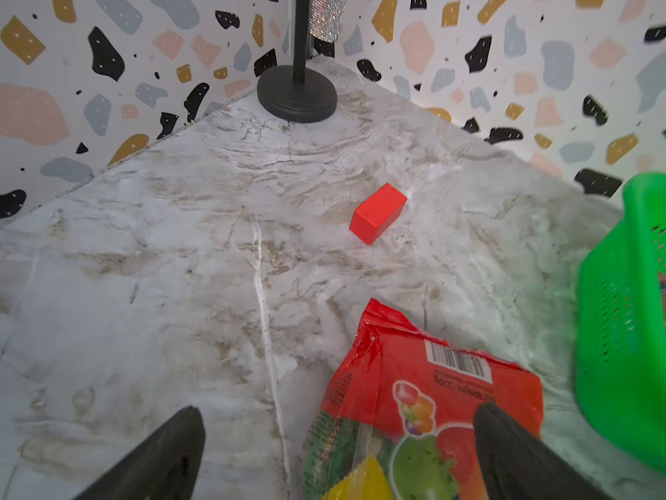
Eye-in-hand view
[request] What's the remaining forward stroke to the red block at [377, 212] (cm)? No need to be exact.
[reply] 20
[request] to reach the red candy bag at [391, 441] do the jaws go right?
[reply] yes
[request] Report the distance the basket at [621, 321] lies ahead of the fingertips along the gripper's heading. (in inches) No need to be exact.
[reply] 4
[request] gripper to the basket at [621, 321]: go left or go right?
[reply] right
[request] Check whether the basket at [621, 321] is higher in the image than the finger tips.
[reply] yes
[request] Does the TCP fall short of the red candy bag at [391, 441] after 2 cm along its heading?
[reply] yes
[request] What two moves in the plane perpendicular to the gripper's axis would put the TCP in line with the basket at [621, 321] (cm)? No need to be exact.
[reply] right by 21 and down by 4
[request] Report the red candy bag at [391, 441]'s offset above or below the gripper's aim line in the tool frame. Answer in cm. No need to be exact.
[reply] down by 6
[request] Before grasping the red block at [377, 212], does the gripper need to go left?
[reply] no
